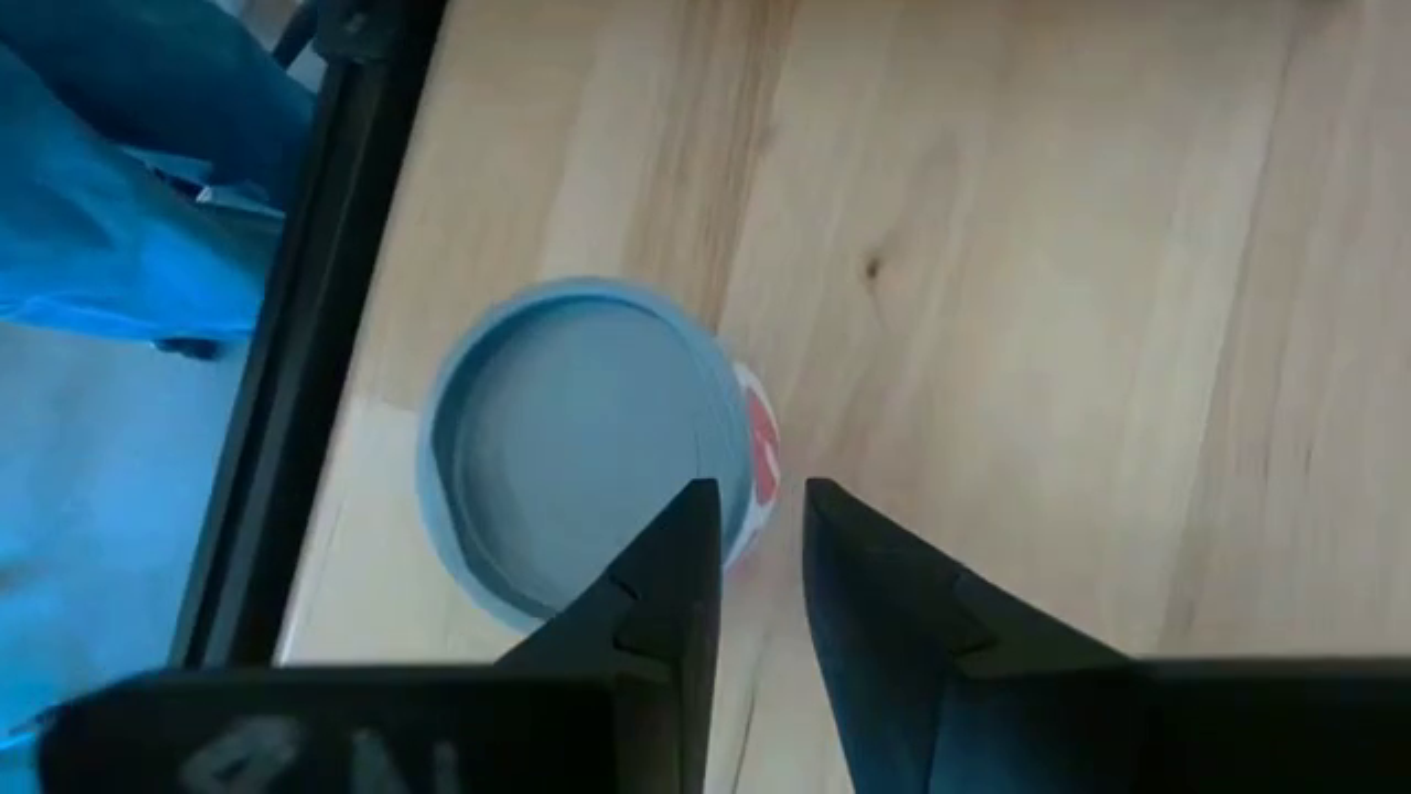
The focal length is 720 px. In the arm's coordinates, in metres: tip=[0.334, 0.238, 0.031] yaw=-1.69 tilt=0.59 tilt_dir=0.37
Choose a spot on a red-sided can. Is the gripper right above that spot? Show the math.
Red-sided can: pixel (739, 451)
Where the gripper would land: (814, 512)
Gap right in the picture: about -0.006 m
Gap up in the picture: about 0.010 m
Picture right, in the arm's axes = (cos(yaw), sin(yaw)) = (cos(-1.69), sin(-1.69)) = (-0.119, -0.993)
Picture up, in the arm's axes = (-sin(yaw), cos(yaw)) = (0.993, -0.119)
Move = gap right * picture right + gap up * picture up = -0.006 * (-0.119, -0.993) + 0.010 * (0.993, -0.119) = (0.011, 0.005) m
Goal = tip + move = (0.334, 0.238) + (0.011, 0.005) = (0.345, 0.243) m
Distance to move = sqrt(0.011^2 + 0.005^2) = 0.012 m
Lined up (within 0.02 m)? 0.012 < 0.02, so yes
